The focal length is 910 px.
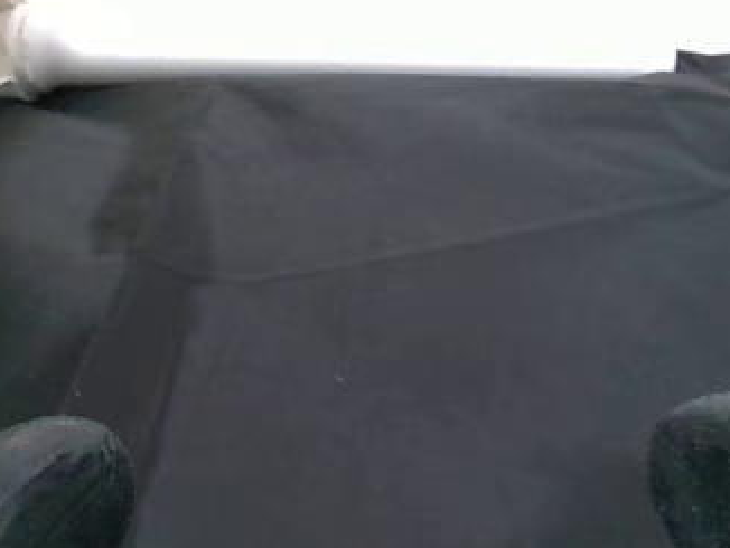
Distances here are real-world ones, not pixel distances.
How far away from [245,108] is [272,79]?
53 millimetres

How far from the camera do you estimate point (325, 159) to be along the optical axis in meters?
0.393

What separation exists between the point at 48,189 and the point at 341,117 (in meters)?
0.154

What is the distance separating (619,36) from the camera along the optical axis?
559mm

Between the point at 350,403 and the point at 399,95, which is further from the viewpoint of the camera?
the point at 399,95

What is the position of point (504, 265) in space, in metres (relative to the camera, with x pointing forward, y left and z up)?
(0.283, -0.043, 0.002)

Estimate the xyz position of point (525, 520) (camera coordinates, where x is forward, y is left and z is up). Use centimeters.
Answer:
(17.3, -3.1, -4.8)

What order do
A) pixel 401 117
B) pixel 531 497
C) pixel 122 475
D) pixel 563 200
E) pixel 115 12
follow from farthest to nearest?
pixel 115 12, pixel 401 117, pixel 563 200, pixel 531 497, pixel 122 475

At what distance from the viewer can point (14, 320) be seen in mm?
254

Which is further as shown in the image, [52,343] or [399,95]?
[399,95]

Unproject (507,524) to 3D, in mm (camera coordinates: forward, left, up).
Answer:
(172, -27, -49)

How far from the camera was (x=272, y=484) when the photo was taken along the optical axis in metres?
0.184

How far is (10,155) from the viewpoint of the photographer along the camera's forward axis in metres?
0.401

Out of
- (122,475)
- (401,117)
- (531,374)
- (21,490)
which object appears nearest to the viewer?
(21,490)

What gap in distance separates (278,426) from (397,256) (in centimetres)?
10.2

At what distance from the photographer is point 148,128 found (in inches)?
17.31

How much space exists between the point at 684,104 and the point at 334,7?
22.3cm

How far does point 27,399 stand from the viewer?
0.703 feet

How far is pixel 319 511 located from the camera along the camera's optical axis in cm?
17.7

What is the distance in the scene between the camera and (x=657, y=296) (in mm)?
261

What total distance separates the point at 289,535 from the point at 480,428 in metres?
0.053

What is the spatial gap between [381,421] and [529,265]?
98 mm

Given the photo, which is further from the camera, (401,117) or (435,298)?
(401,117)
